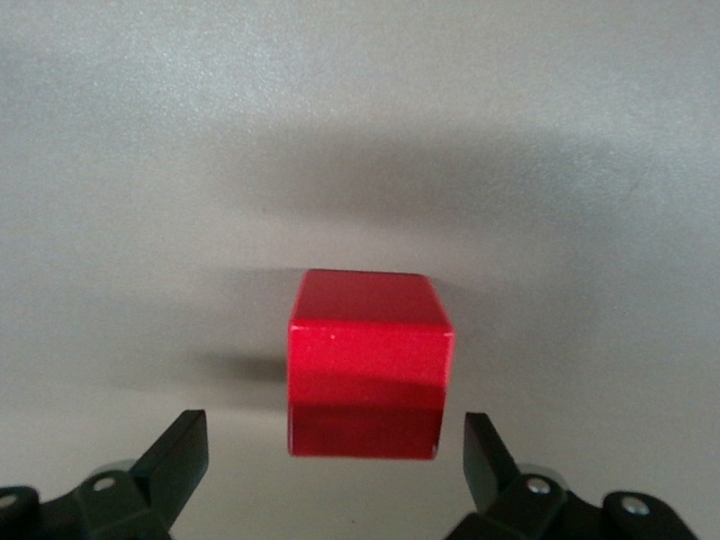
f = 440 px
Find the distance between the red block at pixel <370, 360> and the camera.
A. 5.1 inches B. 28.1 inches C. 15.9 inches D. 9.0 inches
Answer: A.
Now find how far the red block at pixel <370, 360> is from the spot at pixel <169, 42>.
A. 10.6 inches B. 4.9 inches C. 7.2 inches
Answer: B.
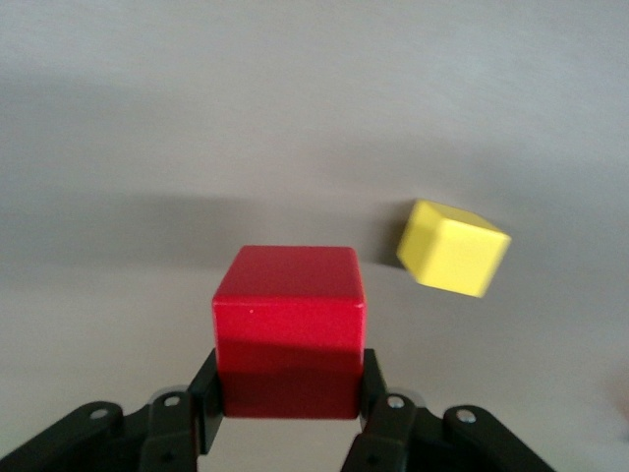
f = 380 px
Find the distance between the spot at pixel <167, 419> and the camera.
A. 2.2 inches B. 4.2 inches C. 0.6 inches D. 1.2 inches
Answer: B.
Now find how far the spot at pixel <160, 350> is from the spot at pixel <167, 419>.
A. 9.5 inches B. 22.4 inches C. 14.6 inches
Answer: A.
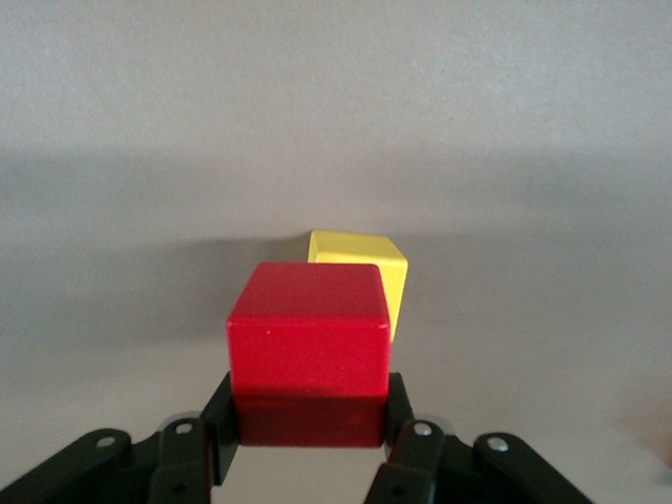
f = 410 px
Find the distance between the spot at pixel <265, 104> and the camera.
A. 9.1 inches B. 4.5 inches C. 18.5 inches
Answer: A.
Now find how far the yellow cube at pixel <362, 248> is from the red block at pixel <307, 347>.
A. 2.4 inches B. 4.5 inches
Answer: B.
